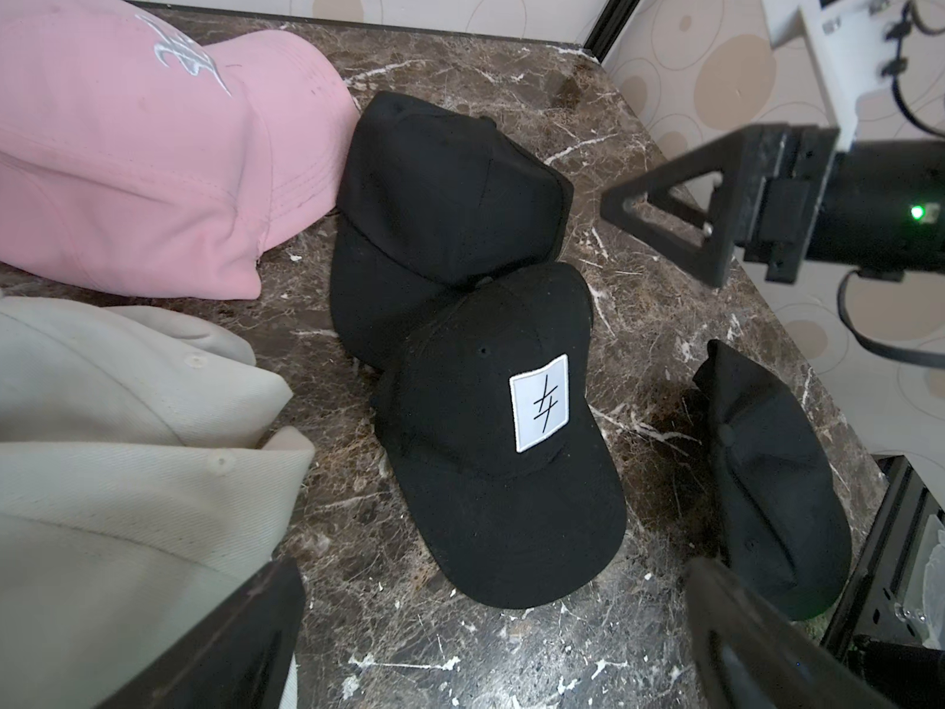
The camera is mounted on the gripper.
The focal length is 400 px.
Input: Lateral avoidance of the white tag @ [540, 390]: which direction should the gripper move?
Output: left
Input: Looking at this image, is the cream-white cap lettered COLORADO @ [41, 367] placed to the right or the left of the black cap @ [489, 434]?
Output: left
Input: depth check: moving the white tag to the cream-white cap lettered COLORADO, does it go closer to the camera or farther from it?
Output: closer
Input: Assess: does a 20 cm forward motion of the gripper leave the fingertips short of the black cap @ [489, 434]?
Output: no
